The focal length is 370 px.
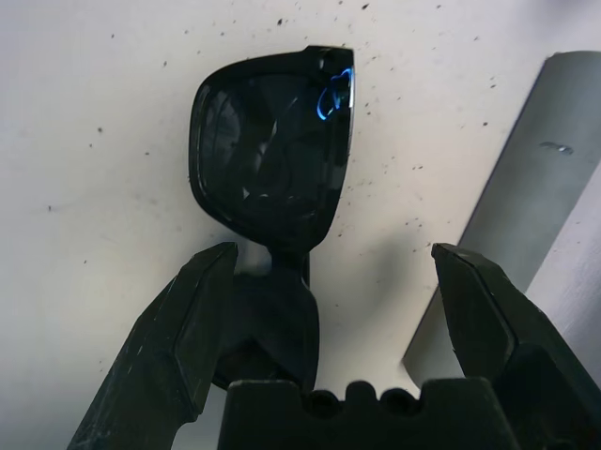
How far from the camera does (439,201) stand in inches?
6.15

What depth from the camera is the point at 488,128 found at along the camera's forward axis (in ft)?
0.487

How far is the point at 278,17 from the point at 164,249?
0.294 feet

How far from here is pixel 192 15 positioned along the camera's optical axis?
111 millimetres

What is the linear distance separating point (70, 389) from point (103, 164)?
0.321 ft

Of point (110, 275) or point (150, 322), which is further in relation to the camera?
point (110, 275)

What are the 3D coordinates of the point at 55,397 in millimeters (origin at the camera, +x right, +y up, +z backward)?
(-100, -72, -151)

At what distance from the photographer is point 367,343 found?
177 mm

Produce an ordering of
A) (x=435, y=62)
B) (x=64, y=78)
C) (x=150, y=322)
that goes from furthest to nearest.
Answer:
(x=435, y=62)
(x=64, y=78)
(x=150, y=322)

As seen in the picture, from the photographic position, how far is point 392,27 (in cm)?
12.6

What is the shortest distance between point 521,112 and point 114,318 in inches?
7.17

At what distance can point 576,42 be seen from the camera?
14.3cm

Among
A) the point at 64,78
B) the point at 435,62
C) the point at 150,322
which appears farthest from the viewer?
the point at 435,62

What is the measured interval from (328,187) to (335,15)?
57mm

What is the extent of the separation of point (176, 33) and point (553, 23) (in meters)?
0.137

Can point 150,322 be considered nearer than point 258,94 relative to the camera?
Yes

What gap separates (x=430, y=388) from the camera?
6.0 centimetres

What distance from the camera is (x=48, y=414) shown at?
0.501ft

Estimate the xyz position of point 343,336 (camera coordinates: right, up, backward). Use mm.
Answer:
(21, -52, -172)

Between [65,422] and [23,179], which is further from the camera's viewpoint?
[65,422]

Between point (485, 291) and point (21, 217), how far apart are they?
144 mm

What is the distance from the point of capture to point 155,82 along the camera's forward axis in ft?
0.380

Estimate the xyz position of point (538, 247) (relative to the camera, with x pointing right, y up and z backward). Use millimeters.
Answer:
(94, -9, -143)
